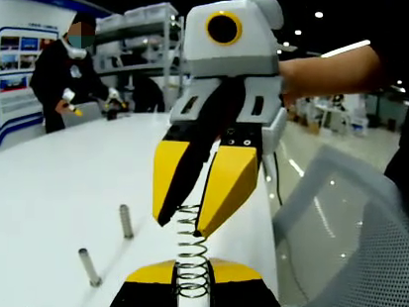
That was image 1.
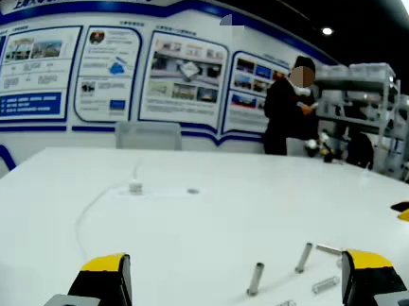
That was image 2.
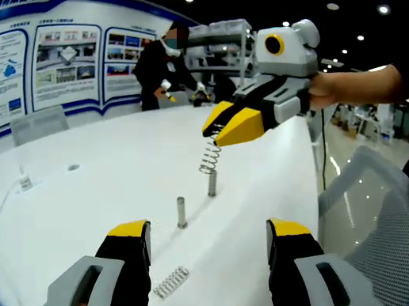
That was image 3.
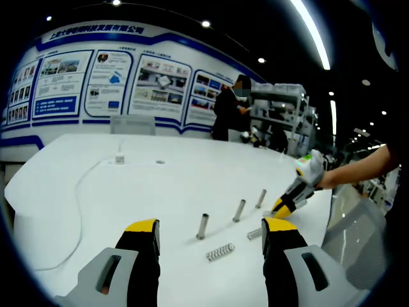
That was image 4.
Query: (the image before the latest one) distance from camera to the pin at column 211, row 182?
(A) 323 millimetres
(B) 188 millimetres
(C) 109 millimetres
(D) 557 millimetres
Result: A
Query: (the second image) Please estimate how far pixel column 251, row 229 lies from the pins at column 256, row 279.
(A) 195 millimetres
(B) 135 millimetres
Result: A
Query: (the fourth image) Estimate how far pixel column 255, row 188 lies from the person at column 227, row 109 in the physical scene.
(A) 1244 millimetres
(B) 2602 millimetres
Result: A
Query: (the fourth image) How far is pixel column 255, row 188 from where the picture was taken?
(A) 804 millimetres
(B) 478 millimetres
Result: B
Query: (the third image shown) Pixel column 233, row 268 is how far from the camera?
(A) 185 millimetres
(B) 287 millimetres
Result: A
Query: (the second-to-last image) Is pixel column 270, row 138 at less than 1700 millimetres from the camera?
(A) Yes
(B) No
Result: A
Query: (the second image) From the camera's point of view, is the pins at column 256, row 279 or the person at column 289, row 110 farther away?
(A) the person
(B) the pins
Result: A
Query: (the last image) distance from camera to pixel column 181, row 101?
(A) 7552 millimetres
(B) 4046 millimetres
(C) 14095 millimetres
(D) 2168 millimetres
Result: D
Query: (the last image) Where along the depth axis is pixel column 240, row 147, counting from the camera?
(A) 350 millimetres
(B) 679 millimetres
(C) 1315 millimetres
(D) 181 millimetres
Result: C
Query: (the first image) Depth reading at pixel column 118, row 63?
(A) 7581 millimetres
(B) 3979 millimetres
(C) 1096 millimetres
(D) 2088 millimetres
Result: D
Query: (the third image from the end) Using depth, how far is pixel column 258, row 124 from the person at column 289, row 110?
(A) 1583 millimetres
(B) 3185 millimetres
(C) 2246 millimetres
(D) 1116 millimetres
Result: D
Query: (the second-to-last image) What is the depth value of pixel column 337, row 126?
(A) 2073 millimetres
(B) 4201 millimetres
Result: B
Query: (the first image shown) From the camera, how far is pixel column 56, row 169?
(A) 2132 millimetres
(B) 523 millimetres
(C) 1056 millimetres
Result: B
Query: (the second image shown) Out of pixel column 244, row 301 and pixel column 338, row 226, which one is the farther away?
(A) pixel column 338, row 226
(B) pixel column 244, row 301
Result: A
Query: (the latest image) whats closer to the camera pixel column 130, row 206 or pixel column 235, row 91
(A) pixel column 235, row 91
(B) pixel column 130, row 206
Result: B
